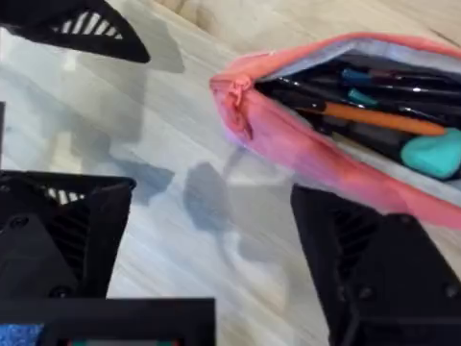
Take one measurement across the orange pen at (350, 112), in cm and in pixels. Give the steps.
Physical span ≈ 11.9 cm
Edge pixels: (281, 98), (444, 133)
Span in pixels = √((444 − 281)² + (133 − 98)²) = 167 px
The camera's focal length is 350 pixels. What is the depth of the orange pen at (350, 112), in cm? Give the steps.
Depth = focal length × physical span ÷ span in pixels = 350 × 11.9 ÷ 167 = 24.9 cm
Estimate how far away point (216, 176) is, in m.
0.339
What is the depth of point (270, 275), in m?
0.336
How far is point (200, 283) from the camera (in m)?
0.356
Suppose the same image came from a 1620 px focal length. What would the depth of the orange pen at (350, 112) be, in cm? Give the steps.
Depth = focal length × physical span ÷ span in pixels = 1620 × 11.9 ÷ 167 = 115.4 cm
